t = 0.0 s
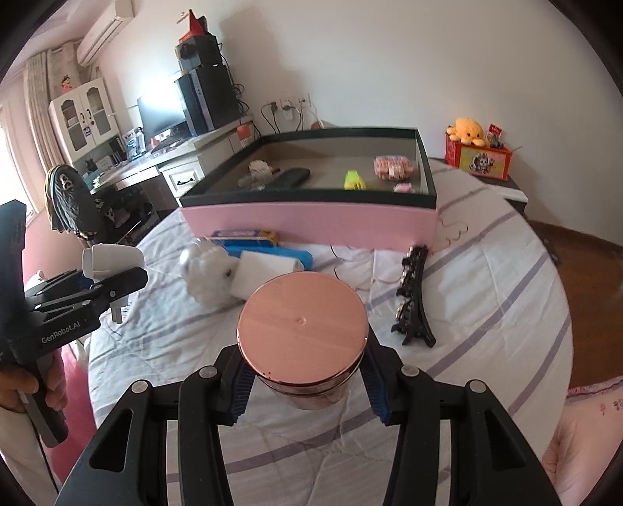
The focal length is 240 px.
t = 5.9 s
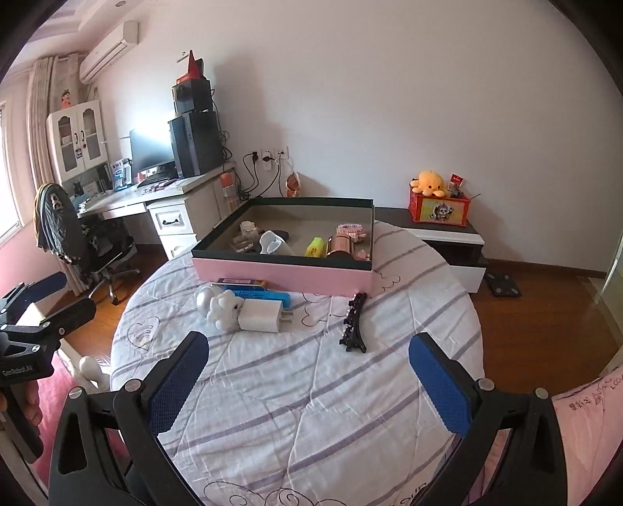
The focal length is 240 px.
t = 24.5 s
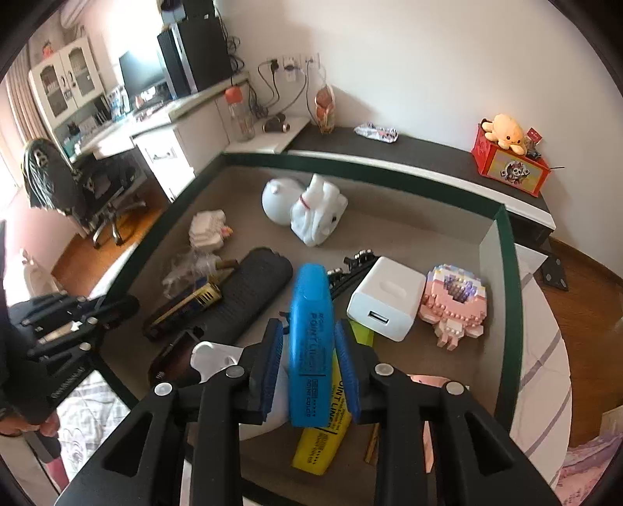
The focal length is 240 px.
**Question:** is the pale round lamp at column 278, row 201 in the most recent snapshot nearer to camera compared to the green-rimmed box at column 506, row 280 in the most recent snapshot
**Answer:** no

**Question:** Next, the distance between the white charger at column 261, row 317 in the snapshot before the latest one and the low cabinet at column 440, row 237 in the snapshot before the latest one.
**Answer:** 107.5cm

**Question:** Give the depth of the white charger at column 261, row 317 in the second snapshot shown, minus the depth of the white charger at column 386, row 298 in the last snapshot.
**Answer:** 14.9cm

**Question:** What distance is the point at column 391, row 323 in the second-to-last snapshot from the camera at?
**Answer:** 27.5cm

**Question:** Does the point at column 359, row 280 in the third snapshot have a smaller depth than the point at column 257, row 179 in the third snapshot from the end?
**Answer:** yes

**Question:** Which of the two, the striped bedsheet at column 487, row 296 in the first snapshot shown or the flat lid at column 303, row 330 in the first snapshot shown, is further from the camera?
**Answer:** the striped bedsheet

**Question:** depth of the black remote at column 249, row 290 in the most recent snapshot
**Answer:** 17.6cm

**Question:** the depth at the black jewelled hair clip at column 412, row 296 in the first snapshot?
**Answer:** 15.8cm

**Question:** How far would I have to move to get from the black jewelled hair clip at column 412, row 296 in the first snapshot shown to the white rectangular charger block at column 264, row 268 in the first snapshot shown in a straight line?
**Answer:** 11.4cm

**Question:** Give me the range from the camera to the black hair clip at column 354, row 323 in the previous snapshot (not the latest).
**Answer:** 27.2cm

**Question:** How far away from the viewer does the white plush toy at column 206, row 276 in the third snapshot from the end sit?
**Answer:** 17.7cm

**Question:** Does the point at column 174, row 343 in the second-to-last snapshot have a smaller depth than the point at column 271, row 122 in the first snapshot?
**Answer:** yes

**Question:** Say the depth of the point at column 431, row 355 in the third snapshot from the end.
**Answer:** 13.2cm

